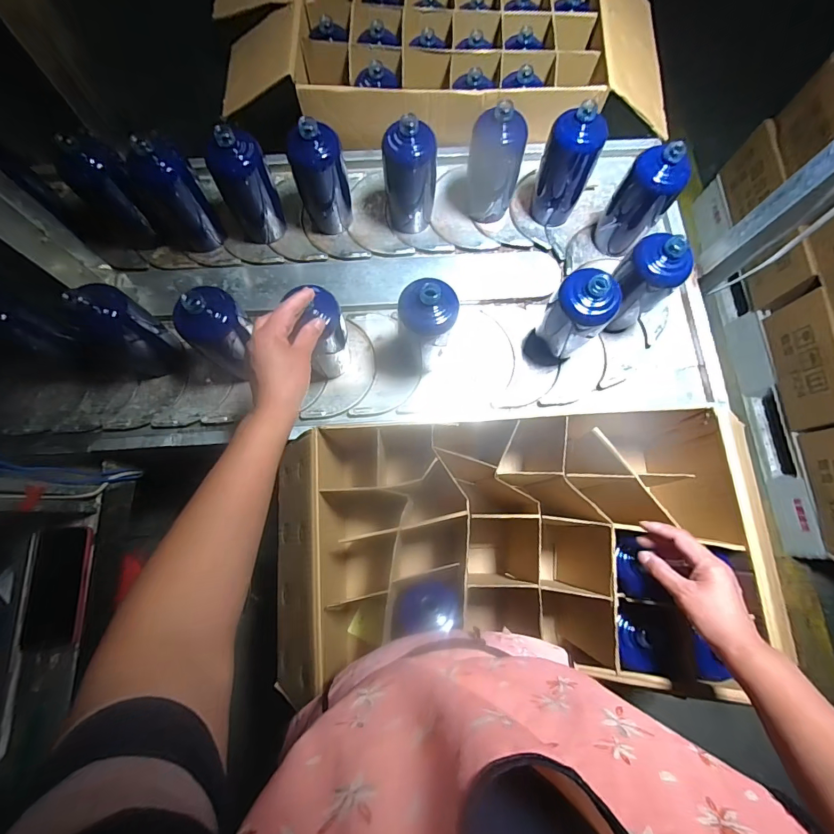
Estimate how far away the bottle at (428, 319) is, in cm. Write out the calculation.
Edges: (425, 277), (425, 373)
Actual span ~ 13.9 cm
Apparent span = 373 - 277 = 96 px
Focal length ~ 420 px
Distance = focal length * actual span / apparent span = 420 * 13.9 / 96 = 60.8 cm
